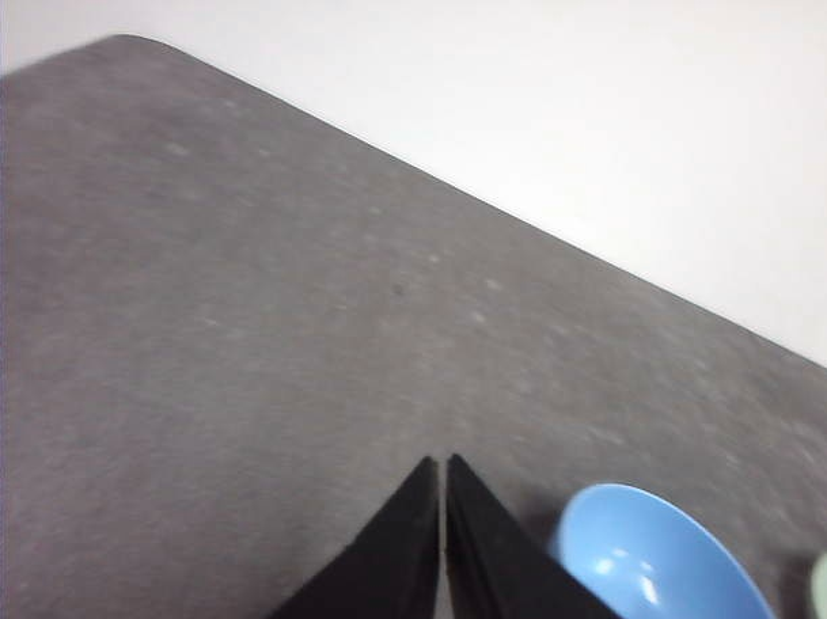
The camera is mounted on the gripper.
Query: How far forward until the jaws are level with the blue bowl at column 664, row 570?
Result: 18.4 cm
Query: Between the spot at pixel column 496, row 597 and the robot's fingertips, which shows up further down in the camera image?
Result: the spot at pixel column 496, row 597
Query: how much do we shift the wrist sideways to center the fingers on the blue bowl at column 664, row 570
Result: right 12.8 cm
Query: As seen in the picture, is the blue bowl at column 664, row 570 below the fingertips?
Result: yes
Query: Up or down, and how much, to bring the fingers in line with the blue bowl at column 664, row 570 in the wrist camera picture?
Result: down 19.0 cm
